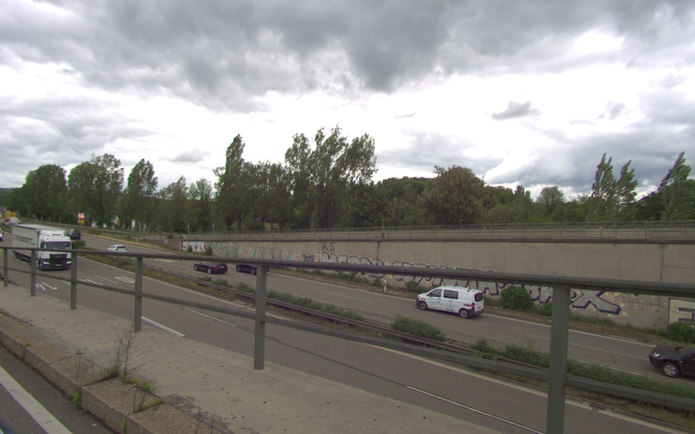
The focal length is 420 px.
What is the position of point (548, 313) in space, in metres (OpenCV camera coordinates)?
(14.52, 6.80, 30.70)

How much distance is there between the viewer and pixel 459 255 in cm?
3573

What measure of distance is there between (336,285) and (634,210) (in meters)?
30.5

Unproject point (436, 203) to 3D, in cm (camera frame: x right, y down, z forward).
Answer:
(960, -145, 4594)

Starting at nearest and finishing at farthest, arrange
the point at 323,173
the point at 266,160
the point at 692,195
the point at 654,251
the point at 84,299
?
the point at 654,251 < the point at 84,299 < the point at 692,195 < the point at 323,173 < the point at 266,160

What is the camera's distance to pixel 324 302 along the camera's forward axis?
32566 millimetres

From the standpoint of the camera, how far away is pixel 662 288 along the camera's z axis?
2717 centimetres

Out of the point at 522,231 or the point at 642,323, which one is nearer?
the point at 642,323

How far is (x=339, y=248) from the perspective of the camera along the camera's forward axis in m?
44.3

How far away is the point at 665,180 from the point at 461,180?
17.6m

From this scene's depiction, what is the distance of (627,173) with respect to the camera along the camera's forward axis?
143 feet

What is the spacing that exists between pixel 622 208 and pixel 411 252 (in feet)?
74.8

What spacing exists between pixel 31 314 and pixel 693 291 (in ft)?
108

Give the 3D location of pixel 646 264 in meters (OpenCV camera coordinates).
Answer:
(19.25, 2.99, 27.72)

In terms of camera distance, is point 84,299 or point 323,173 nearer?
point 84,299

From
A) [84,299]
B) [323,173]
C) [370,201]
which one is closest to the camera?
[84,299]

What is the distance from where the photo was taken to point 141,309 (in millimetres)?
27298

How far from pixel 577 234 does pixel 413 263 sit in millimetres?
13828

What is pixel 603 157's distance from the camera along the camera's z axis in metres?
39.8

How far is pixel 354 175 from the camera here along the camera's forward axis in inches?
2788

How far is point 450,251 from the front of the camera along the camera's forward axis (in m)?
36.2

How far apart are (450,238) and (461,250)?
1312 millimetres

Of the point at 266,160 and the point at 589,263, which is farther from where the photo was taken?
the point at 266,160
